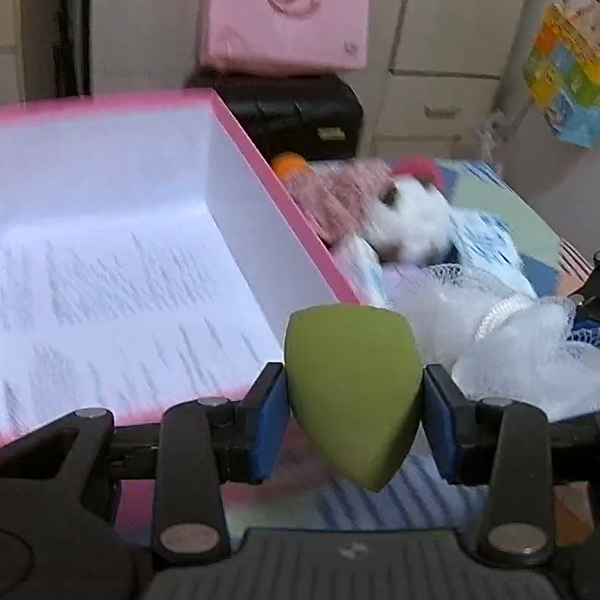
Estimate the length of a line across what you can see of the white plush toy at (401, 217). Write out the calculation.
Real size ≈ 7.0 cm
Edge pixels: (379, 196), (442, 255)
Size in the image = √((442 − 379)² + (255 − 196)²) = 86 px
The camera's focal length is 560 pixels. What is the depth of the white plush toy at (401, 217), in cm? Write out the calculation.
Distance from the camera = focal length × real size ÷ size in the image = 560 × 7.0 ÷ 86 = 45.6 cm
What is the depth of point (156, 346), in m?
0.344
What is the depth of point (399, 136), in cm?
140.6
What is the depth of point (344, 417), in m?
0.137
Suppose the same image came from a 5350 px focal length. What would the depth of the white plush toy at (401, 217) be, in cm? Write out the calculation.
Distance from the camera = focal length × real size ÷ size in the image = 5350 × 7.0 ÷ 86 = 435.5 cm
